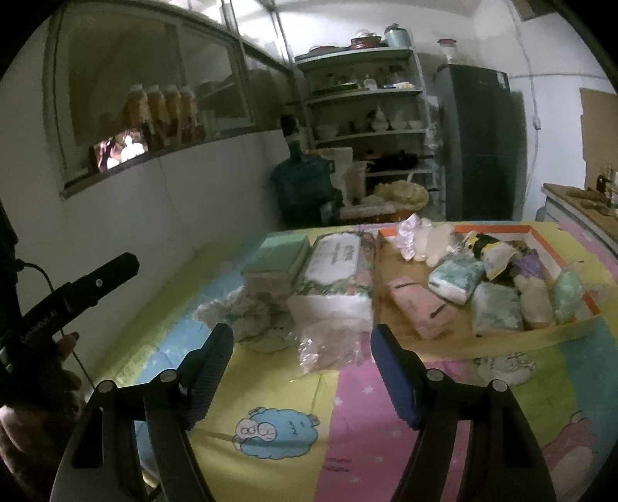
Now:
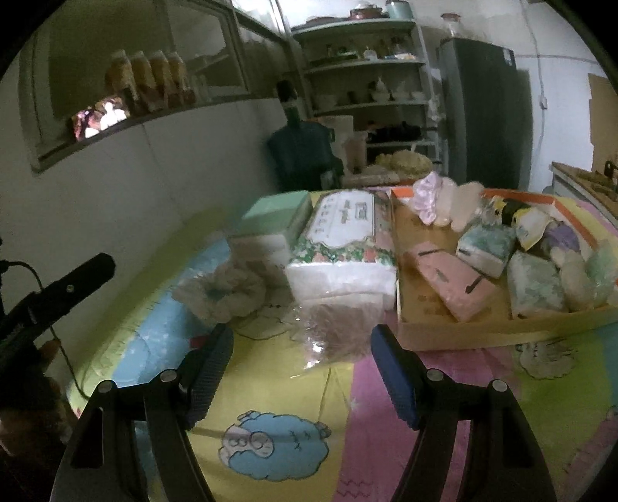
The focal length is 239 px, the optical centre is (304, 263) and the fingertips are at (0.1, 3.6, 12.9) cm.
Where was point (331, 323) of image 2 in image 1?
[321, 341]
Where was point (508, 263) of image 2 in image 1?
[473, 291]
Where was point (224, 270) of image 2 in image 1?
[238, 299]
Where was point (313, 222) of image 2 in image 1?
[309, 262]
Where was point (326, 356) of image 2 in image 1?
[317, 366]
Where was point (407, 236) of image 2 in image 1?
[388, 271]
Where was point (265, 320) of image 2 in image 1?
[270, 339]
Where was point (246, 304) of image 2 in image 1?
[255, 326]
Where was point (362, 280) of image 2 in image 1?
[345, 309]
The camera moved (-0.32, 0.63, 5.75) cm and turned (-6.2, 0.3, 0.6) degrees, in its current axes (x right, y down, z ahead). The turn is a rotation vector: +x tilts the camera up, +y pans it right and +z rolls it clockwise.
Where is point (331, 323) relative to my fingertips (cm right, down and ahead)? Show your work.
Match in image 1: (321, 341)
Lens distortion: too large to triangulate
Estimated depth: about 15.4 cm
Right of the camera = (x - centre x) * depth / focal length = (331 - 304) * 15.4 / 239 = 1.7 cm
Down from the camera = (y - centre y) * depth / focal length = (323 - 263) * 15.4 / 239 = 3.9 cm
From the fingertips = (right, down, depth) - fingertips = (1.7, 3.9, 15.4) - (0.1, 3.6, 12.9) = (1.6, 0.3, 2.5) cm
Between the fingers? no
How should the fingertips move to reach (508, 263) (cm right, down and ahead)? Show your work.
Match in image 1: (473, 291)
Lens distortion: too large to triangulate
Estimated depth: about 16.1 cm
Right of the camera: about 19.1 cm
Down from the camera: about 0.0 cm
From the fingertips = (right, down, depth) - fingertips = (19.1, 0.0, 16.1) - (0.1, 3.6, 12.9) = (19.0, -3.6, 3.2) cm
Between the fingers? no
